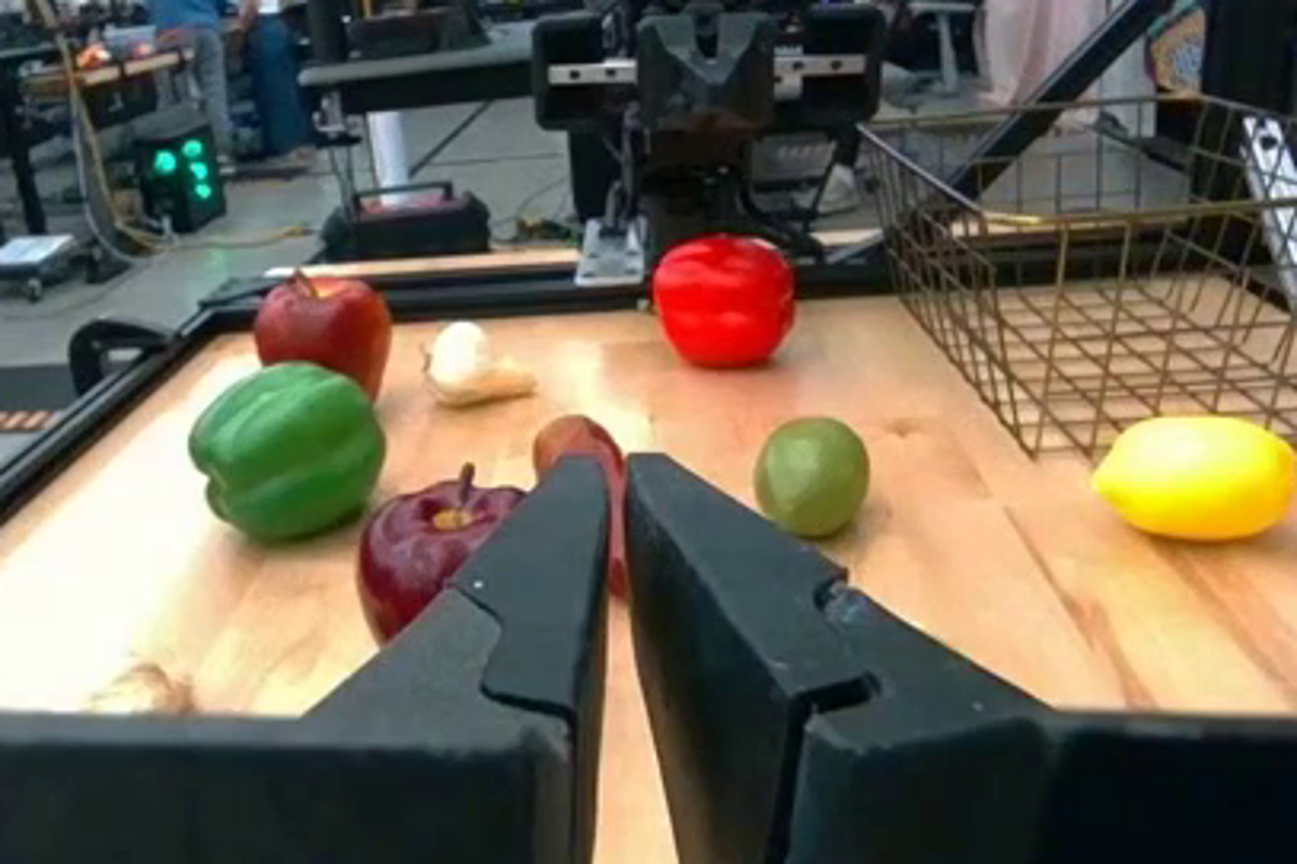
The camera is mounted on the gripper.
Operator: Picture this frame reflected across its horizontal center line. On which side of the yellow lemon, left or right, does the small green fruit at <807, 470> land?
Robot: Left
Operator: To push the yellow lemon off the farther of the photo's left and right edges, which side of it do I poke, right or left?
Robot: Right
